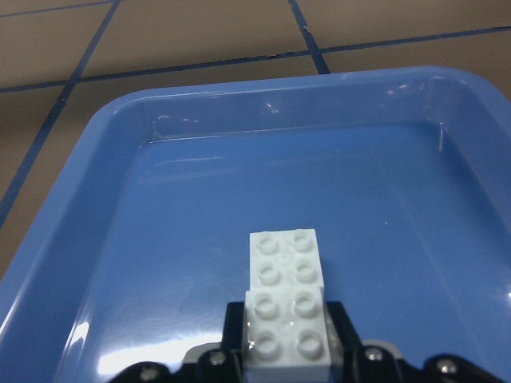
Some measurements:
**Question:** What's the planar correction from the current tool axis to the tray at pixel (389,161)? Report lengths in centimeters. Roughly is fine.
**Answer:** right 7 centimetres / up 7 centimetres

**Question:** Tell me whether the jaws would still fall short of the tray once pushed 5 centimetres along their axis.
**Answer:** yep

